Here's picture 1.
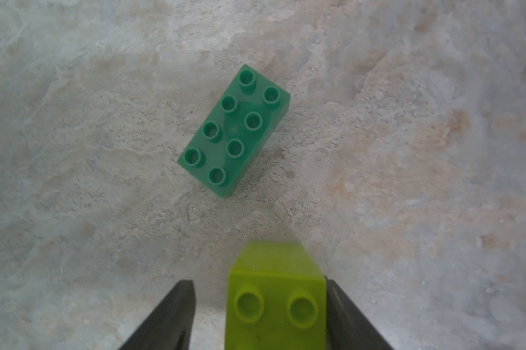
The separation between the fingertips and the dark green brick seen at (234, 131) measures 68 mm.
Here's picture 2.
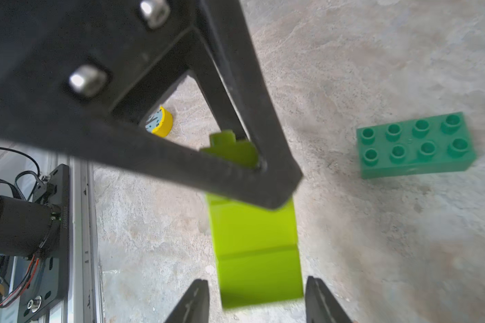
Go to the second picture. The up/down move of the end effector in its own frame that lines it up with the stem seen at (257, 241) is 24 mm up.
